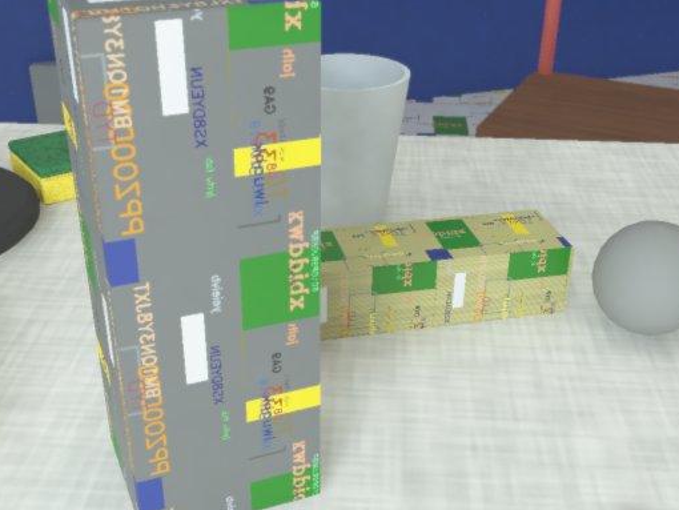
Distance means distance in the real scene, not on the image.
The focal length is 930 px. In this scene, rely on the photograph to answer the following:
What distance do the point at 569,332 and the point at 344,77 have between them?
0.726 ft

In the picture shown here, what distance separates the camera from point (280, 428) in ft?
1.11

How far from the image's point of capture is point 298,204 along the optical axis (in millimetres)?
299

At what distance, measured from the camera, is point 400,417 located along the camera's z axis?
405mm

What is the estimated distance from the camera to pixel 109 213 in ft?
0.91

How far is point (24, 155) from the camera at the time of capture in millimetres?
605

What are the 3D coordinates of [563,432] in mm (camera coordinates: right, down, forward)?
(97, 76, 398)

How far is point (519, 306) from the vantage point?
47.8 cm

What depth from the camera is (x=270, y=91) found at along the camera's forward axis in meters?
0.28

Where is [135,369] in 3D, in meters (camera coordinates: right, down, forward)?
(-0.067, 0.037, 0.302)

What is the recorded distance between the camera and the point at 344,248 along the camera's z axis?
0.46 m

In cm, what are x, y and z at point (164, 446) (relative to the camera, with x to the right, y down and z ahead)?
(-6.1, 6.7, 32.1)

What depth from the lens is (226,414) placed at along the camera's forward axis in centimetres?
32.5

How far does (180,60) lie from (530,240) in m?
0.26
